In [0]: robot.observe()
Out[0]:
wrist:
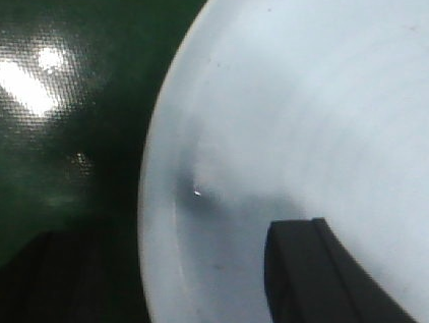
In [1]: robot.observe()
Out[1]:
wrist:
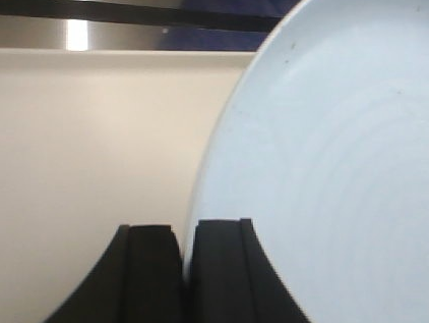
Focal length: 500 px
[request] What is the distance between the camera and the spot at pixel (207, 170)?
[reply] 0.129 meters
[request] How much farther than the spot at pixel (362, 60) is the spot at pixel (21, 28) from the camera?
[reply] 0.104 meters
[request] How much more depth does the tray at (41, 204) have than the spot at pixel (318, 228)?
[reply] 0.071 meters
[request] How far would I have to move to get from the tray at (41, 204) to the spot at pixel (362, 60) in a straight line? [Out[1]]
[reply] 0.145 meters
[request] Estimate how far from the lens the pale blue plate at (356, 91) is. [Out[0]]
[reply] 0.144 meters
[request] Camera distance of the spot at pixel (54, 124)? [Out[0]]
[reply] 0.141 meters
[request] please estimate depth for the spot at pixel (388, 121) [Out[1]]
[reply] 0.158 meters
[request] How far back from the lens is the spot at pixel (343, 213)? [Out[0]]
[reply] 0.147 meters
